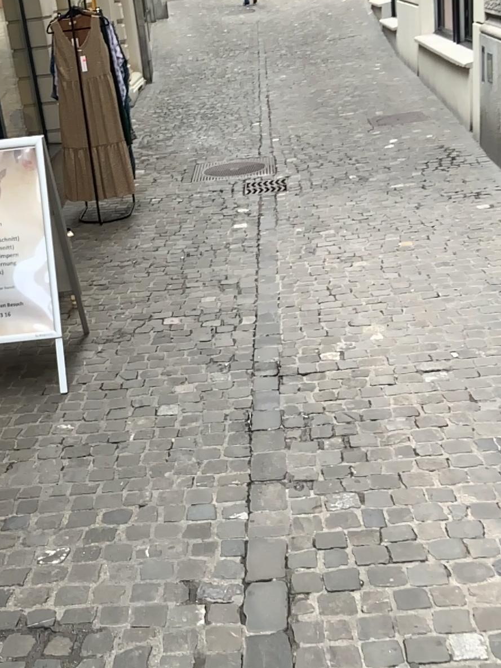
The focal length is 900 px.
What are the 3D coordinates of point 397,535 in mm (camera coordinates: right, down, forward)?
(434, 598, 2715)

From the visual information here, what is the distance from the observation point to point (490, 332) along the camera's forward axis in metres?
4.17

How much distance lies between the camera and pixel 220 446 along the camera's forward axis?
3379mm

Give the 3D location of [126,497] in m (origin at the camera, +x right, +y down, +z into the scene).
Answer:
(-0.42, 0.56, 3.09)

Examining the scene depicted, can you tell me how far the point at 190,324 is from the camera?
15.3ft

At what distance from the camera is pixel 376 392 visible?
12.1ft

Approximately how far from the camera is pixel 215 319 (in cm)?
468

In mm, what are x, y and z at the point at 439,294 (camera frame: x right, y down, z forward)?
(968, -203, 4697)

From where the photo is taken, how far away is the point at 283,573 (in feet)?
8.53

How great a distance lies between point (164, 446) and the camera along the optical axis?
11.2 ft

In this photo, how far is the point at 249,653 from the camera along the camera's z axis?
7.54ft

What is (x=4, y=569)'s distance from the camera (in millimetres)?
2733
